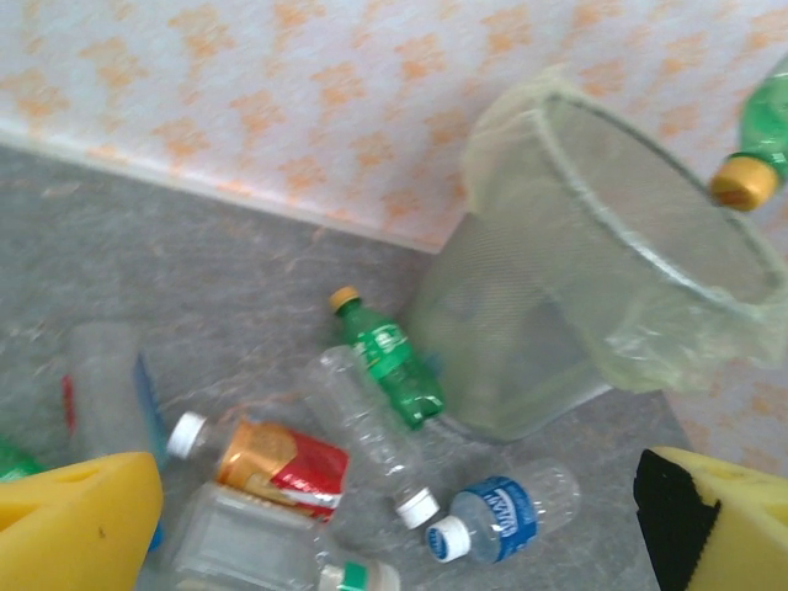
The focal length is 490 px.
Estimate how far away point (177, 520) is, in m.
0.347
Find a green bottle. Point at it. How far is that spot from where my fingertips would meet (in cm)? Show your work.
Where the fingertips would meet: at (394, 475), depth ≈ 9.4 cm
Green bottle: at (376, 337), depth ≈ 46.7 cm
Ahead = object depth - fingertip depth = 46.7 - 9.4 = 37.3 cm
Right of the fingertips ≈ -1.3 cm
Down from the fingertips ≈ 0.5 cm
Distance = √(ahead² + right² + down²) = √(37.3² + (-1.3)² + 0.5²) = 37.3 cm
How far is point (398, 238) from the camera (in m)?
0.689
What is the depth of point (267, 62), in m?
0.502
